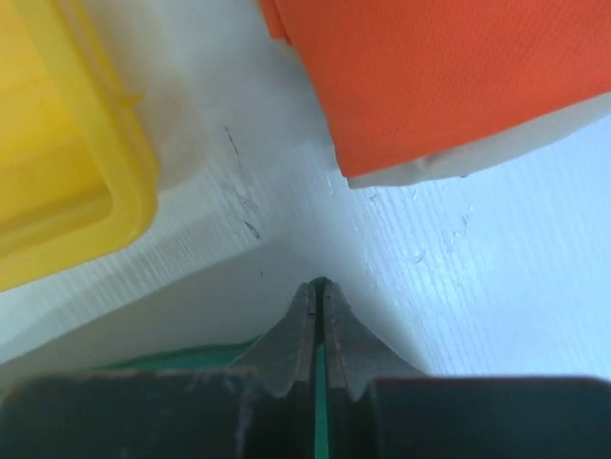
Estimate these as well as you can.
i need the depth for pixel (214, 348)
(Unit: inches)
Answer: around 9.2 inches
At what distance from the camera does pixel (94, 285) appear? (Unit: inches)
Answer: around 8.9 inches
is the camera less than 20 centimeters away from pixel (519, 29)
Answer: yes
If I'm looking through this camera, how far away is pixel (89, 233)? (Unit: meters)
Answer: around 0.152 meters
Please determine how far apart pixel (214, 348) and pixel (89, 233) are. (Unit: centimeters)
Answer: around 10.5 centimeters
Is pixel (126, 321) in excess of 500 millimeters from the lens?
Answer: no
